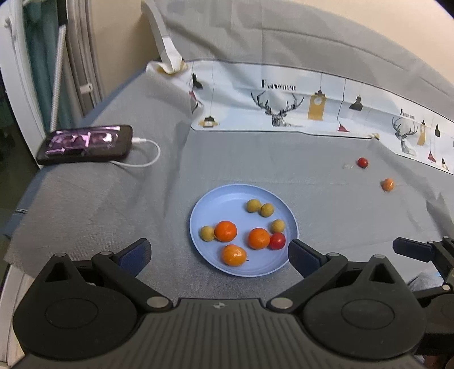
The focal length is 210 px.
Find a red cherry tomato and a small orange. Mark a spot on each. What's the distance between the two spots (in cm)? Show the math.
Red cherry tomato: at (277, 240), depth ≈ 35.1 cm
Small orange: at (387, 184), depth ≈ 48.8 cm
Gap across the image ≈ 41.3 cm
Depth gap = 48.8 - 35.1 = 13.7 cm
Distance = sqrt(gap across the image^2 + depth gap^2) = sqrt(41.3^2 + 13.7^2) = 43.5 cm
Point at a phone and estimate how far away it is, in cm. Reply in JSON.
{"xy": [86, 144], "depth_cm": 26.6}
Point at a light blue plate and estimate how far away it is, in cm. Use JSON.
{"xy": [227, 196], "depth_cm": 42.8}
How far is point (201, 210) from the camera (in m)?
0.395
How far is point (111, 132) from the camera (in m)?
0.294
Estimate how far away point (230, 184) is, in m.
0.472
